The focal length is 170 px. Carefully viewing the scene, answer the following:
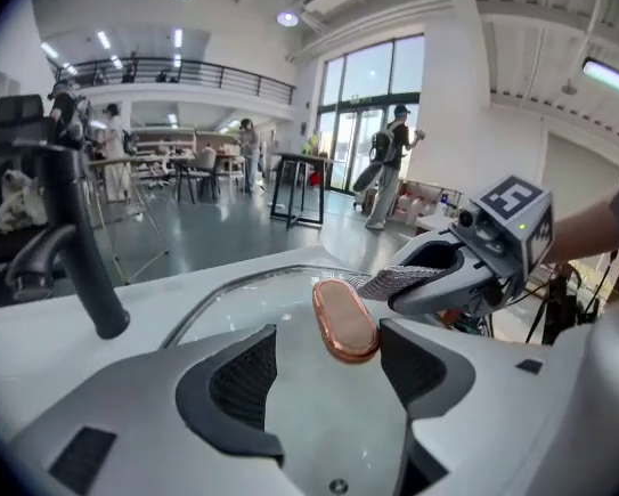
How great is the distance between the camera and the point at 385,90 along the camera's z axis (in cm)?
290.3

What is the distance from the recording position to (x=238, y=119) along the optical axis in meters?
4.95

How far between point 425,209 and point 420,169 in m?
0.91

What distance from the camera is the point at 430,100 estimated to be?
2.14m

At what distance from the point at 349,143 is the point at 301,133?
1932mm

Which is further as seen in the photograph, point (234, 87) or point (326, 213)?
point (234, 87)

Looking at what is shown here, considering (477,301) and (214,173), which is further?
(214,173)

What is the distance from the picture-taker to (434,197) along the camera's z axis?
252.0 cm

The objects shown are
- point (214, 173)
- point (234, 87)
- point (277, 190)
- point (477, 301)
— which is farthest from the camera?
point (234, 87)

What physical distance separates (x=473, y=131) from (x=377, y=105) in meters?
2.36

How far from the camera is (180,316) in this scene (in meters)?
0.17

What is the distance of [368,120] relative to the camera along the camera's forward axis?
352.6 centimetres

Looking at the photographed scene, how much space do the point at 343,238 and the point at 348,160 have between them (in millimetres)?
3510

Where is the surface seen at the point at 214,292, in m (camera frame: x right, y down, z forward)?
(-0.116, 0.055, 0.198)

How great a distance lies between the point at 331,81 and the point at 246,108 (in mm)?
2784

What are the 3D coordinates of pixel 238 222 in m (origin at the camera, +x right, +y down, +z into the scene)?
(-0.766, -0.264, 1.797)

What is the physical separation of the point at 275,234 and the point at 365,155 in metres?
3.60

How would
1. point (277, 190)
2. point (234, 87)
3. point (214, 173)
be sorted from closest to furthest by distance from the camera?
1. point (277, 190)
2. point (214, 173)
3. point (234, 87)

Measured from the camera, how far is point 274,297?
22.7cm

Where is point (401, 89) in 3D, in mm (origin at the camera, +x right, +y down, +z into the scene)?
(2007, -3552, 2624)

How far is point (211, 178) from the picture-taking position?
97.40 inches

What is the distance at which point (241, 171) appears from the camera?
8.766 feet

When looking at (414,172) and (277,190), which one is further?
(414,172)
